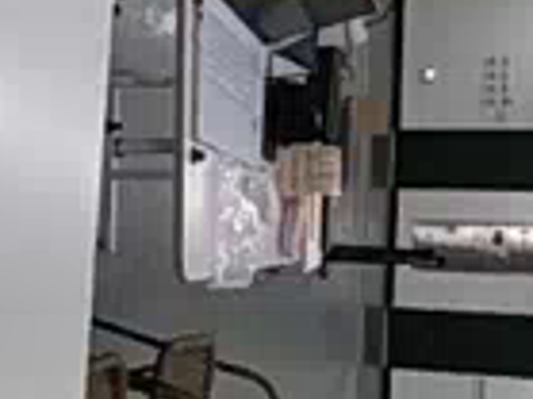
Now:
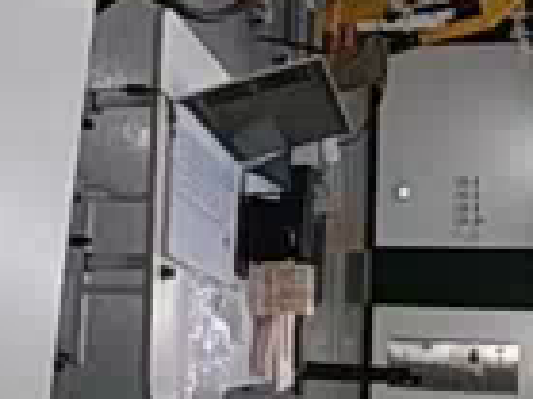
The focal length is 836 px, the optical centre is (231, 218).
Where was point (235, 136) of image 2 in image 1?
[261, 18]
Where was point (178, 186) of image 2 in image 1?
[205, 70]
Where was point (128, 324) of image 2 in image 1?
[160, 206]
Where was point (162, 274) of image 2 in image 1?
[193, 157]
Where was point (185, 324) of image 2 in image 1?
[216, 205]
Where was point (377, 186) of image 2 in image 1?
[403, 67]
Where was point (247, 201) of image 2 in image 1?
[274, 84]
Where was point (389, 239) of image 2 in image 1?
[414, 122]
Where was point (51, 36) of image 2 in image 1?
out of view
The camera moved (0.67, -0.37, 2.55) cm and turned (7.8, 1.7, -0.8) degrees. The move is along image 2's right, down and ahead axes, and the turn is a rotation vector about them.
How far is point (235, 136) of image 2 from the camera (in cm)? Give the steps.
Match in image 1: (261, 18)
Lens distortion: small
With the camera's turn undone = (261, 18) rotated by (-7.8, -1.7, 0.8) degrees = (238, 136)
Disparity in x = 238 − 235 = 3 px, too small to triangulate
Depth by eye ≈ 146.3 cm
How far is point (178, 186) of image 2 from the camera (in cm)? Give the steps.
Match in image 1: (205, 70)
Lens distortion: small
With the camera's turn undone = (205, 70) rotated by (-7.8, -1.7, 0.8) degrees = (182, 185)
Disparity in x = 182 − 178 = 4 px, too small to triangulate
Depth by eye ≈ 128.1 cm
